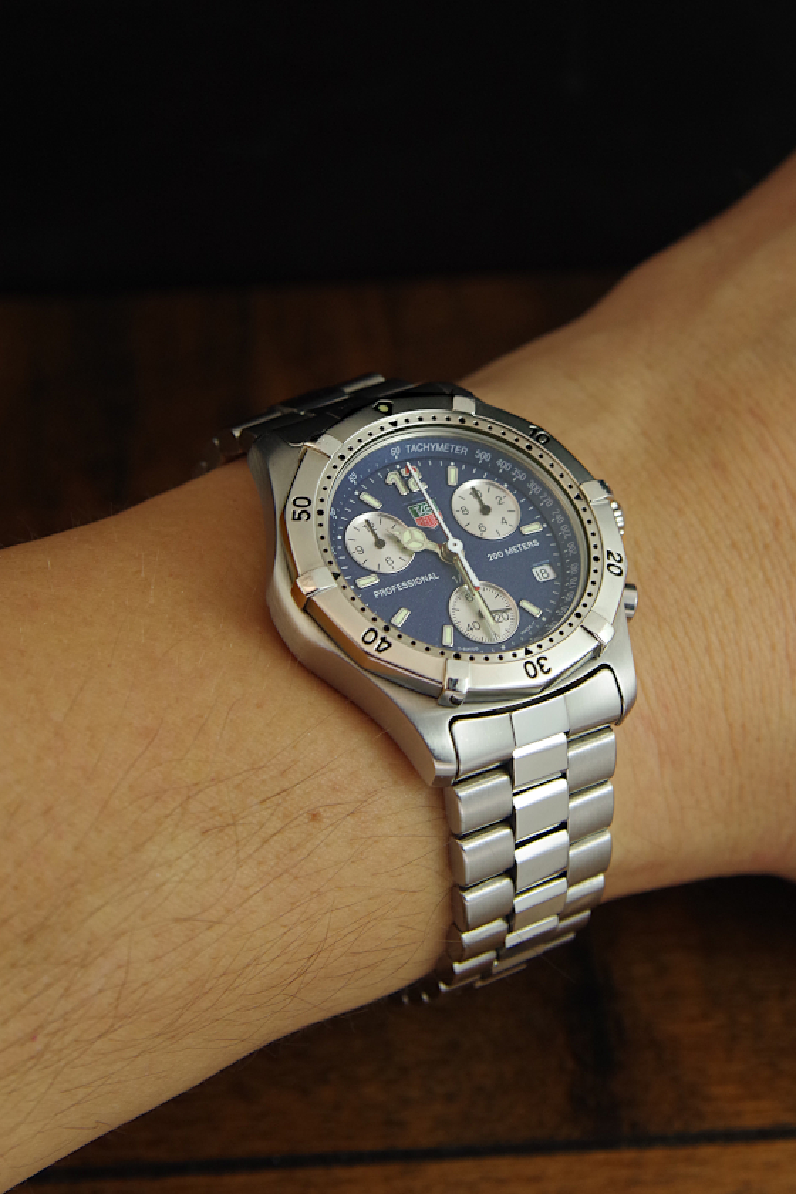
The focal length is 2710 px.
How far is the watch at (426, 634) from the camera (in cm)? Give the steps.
Edges: (328, 386), (572, 937)
Physical size: about 6.8 cm
Size in pixels = sqrt((572 - 328)^2 + (937 - 386)^2) = 603 px
Distance = focal length * physical size / size in pixels = 2710 * 6.8 / 603 = 30.6 cm
